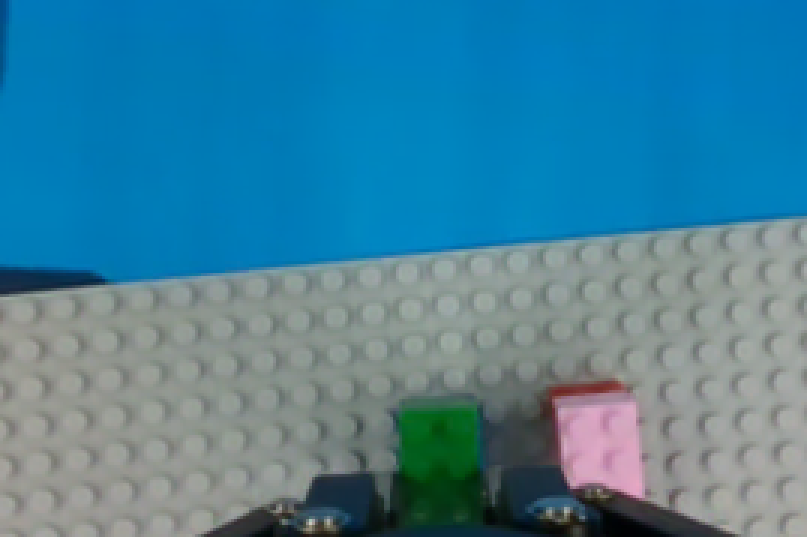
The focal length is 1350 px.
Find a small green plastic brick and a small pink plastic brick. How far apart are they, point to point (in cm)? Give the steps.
Small green plastic brick: pixel (436, 418), depth ≈ 27.7 cm
Small pink plastic brick: pixel (598, 418), depth ≈ 27.9 cm
Offset across the image ≈ 3.3 cm
Depth offset = 27.9 − 27.7 = 0.2 cm
Distance = √(offset across the image² + depth offset²) = √(3.3² + 0.2²) = 3.3 cm
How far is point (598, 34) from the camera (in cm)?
29.3
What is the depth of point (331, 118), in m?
0.289
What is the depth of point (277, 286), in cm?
28.9
